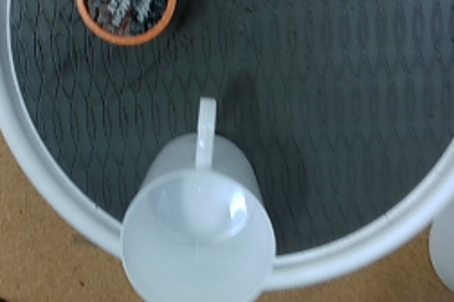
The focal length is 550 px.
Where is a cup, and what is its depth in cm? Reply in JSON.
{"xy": [199, 238], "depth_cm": 32.6}
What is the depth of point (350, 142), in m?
0.329
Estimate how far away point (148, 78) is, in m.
0.329
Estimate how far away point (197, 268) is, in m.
0.294
